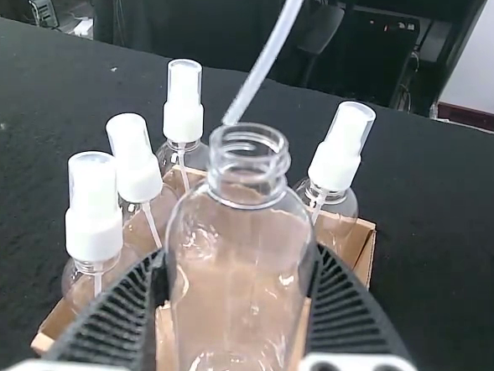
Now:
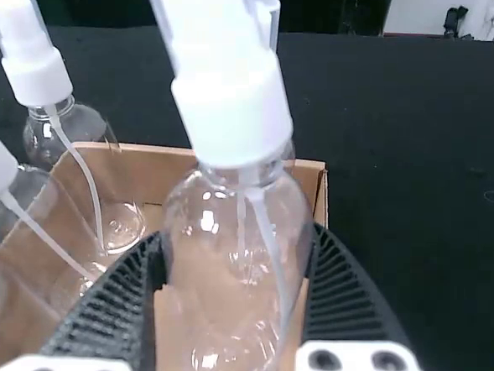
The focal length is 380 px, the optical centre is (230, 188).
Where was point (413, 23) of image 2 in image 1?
[469, 97]
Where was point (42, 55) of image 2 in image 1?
[193, 110]
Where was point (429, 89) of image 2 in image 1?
[474, 177]
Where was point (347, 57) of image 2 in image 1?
[405, 132]
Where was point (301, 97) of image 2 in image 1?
hidden
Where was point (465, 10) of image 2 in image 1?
out of view
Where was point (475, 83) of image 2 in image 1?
out of view
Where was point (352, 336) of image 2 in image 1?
on the gripper
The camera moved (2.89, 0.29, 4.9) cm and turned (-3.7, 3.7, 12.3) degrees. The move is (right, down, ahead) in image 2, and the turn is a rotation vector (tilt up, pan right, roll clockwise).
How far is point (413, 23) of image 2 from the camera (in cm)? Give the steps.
In image 1: (469, 97)
Lens distortion: small
With the camera's turn undone = (469, 97) rotated by (3.7, -3.7, -12.3) degrees = (414, 29)
Parallax in y = 29 - 23 = 6 px, too small to triangulate
Depth by eye: about 147.1 cm
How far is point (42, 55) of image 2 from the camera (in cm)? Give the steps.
In image 1: (193, 110)
Lens distortion: small
With the camera's turn undone = (193, 110) rotated by (3.7, -3.7, -12.3) degrees = (149, 96)
Parallax in x = 149 - 42 = 107 px
Pixels from centre = 149 - 230 = -81 px
Depth = (focal length * move right - pixels from centre * move ahead) / parallax = (380 * 2.89 - (-81) * 4.9) / 107 = (1098.2 - (-396.9)) / 107 = 1495.1 / 107 = 14.0 cm
